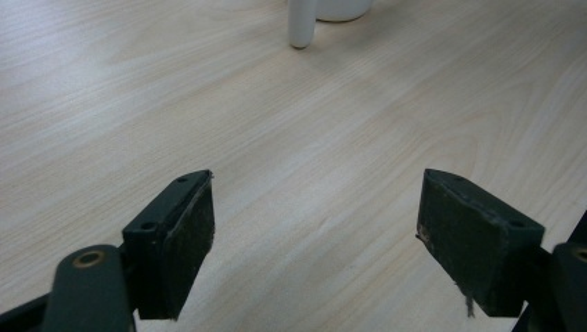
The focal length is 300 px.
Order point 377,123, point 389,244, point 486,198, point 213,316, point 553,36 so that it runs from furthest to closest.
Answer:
point 553,36 > point 377,123 > point 389,244 > point 213,316 > point 486,198

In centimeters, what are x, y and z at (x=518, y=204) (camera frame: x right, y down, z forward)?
(11.4, 1.9, 15.1)

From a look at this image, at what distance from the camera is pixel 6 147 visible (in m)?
0.15

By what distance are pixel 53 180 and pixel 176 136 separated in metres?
0.06

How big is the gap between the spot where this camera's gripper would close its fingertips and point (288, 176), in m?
0.04

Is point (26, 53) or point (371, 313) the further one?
point (26, 53)

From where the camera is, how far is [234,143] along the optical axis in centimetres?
16.0

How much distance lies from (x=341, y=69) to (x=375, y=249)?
12.0cm

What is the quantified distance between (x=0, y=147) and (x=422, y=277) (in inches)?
8.27

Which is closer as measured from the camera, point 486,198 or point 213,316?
point 486,198

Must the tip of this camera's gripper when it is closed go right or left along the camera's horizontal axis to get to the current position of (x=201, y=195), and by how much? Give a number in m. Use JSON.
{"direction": "left", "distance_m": 0.035}

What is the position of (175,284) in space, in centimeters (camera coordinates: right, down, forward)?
(-2.8, 2.7, 7.0)

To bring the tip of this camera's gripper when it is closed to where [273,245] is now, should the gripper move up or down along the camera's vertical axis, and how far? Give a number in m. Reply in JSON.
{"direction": "down", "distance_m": 0.027}

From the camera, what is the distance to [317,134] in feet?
0.55

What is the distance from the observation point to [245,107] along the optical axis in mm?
175

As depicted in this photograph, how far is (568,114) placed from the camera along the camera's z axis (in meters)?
0.19

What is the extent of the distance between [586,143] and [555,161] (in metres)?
0.03

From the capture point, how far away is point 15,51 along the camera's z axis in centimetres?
18.6

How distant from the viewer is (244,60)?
19.8cm

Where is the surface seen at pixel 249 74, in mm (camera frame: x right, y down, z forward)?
(-28, -58, 190)

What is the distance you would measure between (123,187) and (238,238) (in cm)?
6.1

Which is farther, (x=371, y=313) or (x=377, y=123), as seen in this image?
(x=377, y=123)

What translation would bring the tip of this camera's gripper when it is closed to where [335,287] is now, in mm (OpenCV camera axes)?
(8, 42, 10)

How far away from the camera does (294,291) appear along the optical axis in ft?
0.40

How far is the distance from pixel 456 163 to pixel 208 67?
158 mm

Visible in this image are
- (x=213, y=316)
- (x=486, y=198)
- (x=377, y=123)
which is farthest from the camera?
(x=377, y=123)

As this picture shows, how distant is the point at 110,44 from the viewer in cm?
19.6
